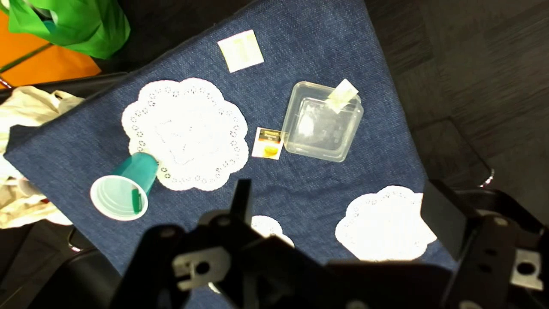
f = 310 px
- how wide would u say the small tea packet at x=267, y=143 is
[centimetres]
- roughly 5.9 centimetres
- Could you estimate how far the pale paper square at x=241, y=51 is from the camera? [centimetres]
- Roughly 56.6 centimetres from the viewpoint.
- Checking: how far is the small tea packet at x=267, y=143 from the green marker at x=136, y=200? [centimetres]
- I get 27.6 centimetres.
